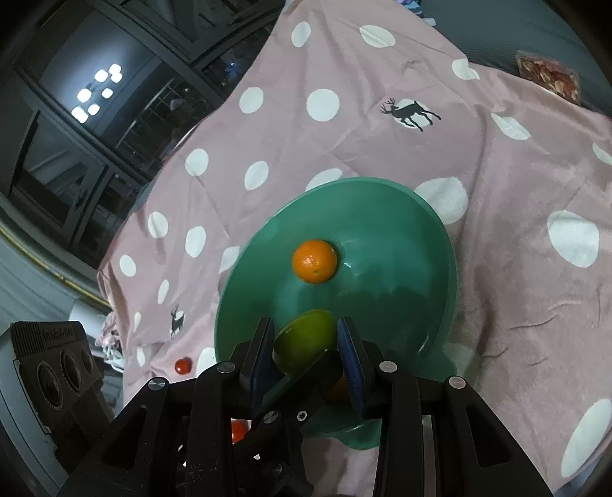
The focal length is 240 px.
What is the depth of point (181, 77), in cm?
74.8
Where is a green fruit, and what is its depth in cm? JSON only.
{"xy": [300, 342], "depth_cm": 11.0}
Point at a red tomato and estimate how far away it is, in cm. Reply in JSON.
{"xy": [183, 364], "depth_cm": 32.4}
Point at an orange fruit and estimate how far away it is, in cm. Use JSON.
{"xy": [315, 259], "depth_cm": 23.1}
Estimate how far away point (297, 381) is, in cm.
9.3
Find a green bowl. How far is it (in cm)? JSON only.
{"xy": [394, 282], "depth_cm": 20.4}
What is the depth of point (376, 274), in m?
0.219
